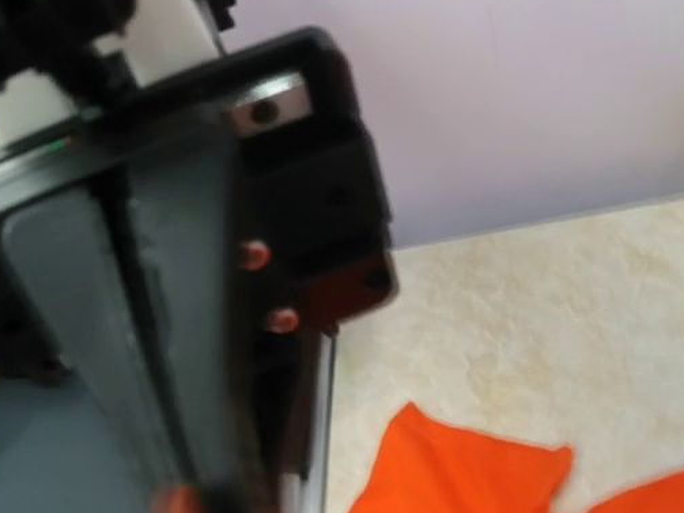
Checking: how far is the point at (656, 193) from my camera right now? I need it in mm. ~732 mm
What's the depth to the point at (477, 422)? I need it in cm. ~53.0 cm
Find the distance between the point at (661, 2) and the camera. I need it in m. ~0.603 m
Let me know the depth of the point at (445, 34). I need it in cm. ~64.1 cm
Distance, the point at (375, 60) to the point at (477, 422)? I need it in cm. ~35.3 cm
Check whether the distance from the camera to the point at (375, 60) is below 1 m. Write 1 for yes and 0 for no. 1
